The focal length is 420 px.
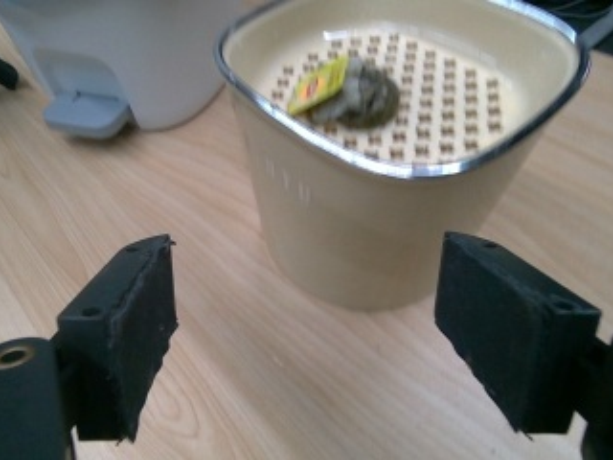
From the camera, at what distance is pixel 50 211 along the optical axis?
0.978 feet

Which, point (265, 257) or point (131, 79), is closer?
point (265, 257)

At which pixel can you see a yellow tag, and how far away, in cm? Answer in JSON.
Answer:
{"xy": [318, 85], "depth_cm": 20.8}

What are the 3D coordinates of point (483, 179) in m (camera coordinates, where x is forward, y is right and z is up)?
(0.167, 0.068, 0.020)

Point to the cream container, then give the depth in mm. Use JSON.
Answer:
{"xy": [387, 219], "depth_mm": 180}

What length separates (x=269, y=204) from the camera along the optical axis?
0.225 meters

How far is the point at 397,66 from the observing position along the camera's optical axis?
0.227 m

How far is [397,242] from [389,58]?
0.347ft

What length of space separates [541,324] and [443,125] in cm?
14.1

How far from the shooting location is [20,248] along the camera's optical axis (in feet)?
0.913

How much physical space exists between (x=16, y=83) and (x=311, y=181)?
0.372 m

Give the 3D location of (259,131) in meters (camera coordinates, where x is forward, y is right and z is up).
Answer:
(0.182, -0.021, 0.043)

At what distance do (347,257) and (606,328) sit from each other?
0.159 meters

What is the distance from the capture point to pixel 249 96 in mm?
170

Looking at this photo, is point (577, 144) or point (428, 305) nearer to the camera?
point (428, 305)

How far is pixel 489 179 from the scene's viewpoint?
0.169m

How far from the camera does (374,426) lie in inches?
8.60

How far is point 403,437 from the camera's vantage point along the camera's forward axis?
0.216m

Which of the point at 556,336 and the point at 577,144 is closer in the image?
the point at 556,336
